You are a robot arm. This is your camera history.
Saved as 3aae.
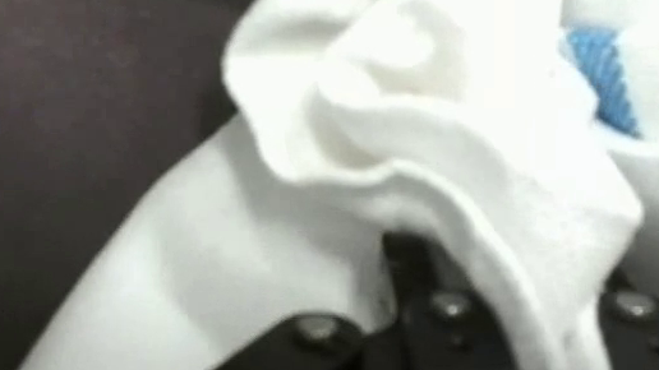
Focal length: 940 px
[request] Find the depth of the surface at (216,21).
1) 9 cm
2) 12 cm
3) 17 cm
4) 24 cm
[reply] 3
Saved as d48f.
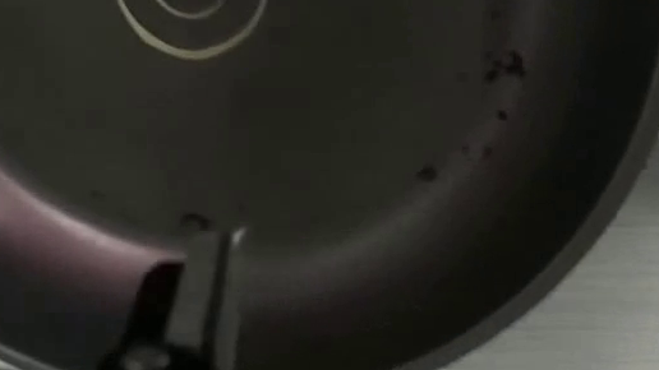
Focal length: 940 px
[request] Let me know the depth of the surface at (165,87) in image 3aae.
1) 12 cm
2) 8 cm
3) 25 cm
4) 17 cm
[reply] 4
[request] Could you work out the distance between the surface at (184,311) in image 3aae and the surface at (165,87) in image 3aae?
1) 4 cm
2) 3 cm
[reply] 1
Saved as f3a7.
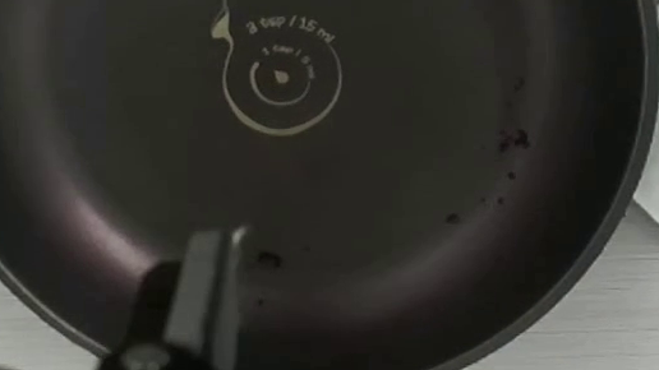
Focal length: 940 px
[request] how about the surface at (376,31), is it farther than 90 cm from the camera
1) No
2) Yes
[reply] 1
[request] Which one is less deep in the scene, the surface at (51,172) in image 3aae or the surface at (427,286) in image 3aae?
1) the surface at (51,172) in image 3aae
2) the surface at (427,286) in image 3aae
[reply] 2
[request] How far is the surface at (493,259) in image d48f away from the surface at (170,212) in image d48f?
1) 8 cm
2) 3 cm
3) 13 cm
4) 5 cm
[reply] 3
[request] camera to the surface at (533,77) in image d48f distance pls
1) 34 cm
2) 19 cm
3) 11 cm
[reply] 1
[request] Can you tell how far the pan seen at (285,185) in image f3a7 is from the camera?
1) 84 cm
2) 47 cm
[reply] 2
